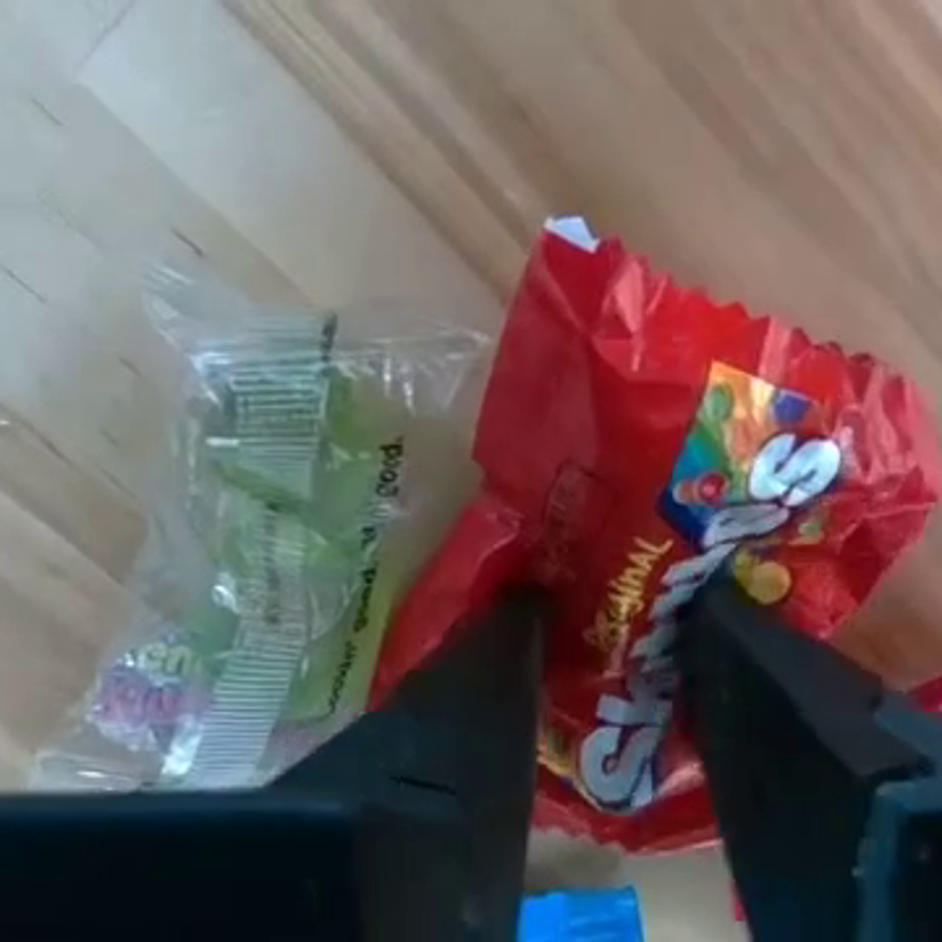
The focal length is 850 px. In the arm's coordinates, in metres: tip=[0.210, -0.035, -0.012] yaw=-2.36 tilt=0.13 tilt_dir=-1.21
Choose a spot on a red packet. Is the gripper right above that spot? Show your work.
Red packet: pixel (697, 566)
Where the gripper would land: (626, 615)
Gap right in the image ~ 0.005 m
Gap up in the image ~ 0.012 m
Image right, in the arm's axes = (cos(yaw), sin(yaw)) = (cos(-2.36), sin(-2.36)) = (-0.710, -0.704)
Image up, in the arm's axes = (-sin(yaw), cos(yaw)) = (0.704, -0.710)
Move = gap right * image right + gap up * image up = 0.005 * (-0.710, -0.704) + 0.012 * (0.704, -0.710) = (0.005, -0.012) m
New position = tip + move = (0.210, -0.035) + (0.005, -0.012) = (0.215, -0.047) m
Length of the move = sqrt(0.005**2 + (-0.012)**2) = 0.013 m
Lined up (within 0.02 m)? 0.013 < 0.02, so yes
